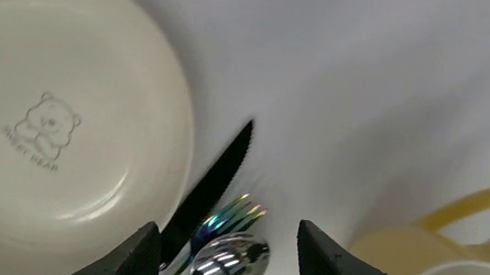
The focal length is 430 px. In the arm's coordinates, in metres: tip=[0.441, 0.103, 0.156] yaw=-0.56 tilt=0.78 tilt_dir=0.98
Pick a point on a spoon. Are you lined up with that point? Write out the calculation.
Spoon: at (229, 265)
Spot straight below the gripper: (225, 185)
Gap right in the picture ≈ 0.002 m
Gap up in the picture ≈ -0.048 m
Picture right, in the arm's axes = (cos(yaw), sin(yaw)) = (cos(-0.56), sin(-0.56)) = (0.847, -0.531)
Picture up, in the arm's axes = (-sin(yaw), cos(yaw)) = (0.531, 0.847)
Move = gap right × picture right + gap up × picture up = 0.002 × (0.847, -0.531) + (-0.048) × (0.531, 0.847) = (-0.024, -0.042) m
Goal = tip + move = (0.441, 0.103) + (-0.024, -0.042) = (0.417, 0.061) m
Length of the move = √((-0.024)² + (-0.042)²) = 0.048 m
Lined up (within 0.02 m)? 0.048 ≥ 0.02, so no
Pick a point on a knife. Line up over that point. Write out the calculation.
Knife: at (213, 182)
Spot straight below the gripper: (225, 185)
Gap right in the picture ≈ -0.008 m
Gap up in the picture ≈ 0.003 m
Picture right, in the arm's axes = (cos(yaw), sin(yaw)) = (cos(-0.56), sin(-0.56)) = (0.847, -0.531)
Picture up, in the arm's axes = (-sin(yaw), cos(yaw)) = (0.531, 0.847)
Move = gap right × picture right + gap up × picture up = -0.008 × (0.847, -0.531) + 0.003 × (0.531, 0.847) = (-0.005, 0.007) m
Goal = tip + move = (0.441, 0.103) + (-0.005, 0.007) = (0.436, 0.110) m
Length of the move = √((-0.005)² + 0.007²) = 0.009 m
Lined up before the move (within 0.02 m)? 0.009 < 0.02, so yes
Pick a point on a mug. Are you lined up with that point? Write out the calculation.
Mug: at (449, 255)
Spot straight below the gripper: (225, 185)
Gap right in the picture ≈ 0.103 m
Gap up in the picture ≈ -0.024 m
Picture right, in the arm's axes = (cos(yaw), sin(yaw)) = (cos(-0.56), sin(-0.56)) = (0.847, -0.531)
Picture up, in the arm's axes = (-sin(yaw), cos(yaw)) = (0.531, 0.847)
Move = gap right × picture right + gap up × picture up = 0.103 × (0.847, -0.531) + (-0.024) × (0.531, 0.847) = (0.074, -0.075) m
Goal = tip + move = (0.441, 0.103) + (0.074, -0.075) = (0.515, 0.028) m
Length of the move = √(0.074² + (-0.075)²) = 0.105 m
Lined up (within 0.02 m)? 0.105 ≥ 0.02, so no
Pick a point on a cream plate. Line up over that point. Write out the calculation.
Cream plate: at (31, 117)
Spot straight below the gripper: (225, 185)
Gap right in the picture ≈ -0.125 m
Gap up in the picture ≈ 0.047 m
Picture right, in the arm's axes = (cos(yaw), sin(yaw)) = (cos(-0.56), sin(-0.56)) = (0.847, -0.531)
Picture up, in the arm's axes = (-sin(yaw), cos(yaw)) = (0.531, 0.847)
Move = gap right × picture right + gap up × picture up = -0.125 × (0.847, -0.531) + 0.047 × (0.531, 0.847) = (-0.081, 0.106) m
Goal = tip + move = (0.441, 0.103) + (-0.081, 0.106) = (0.360, 0.209) m
Length of the move = √((-0.081)² + 0.106²) = 0.133 m
Lined up before the move (within 0.02 m)? 0.133 ≥ 0.02, so no
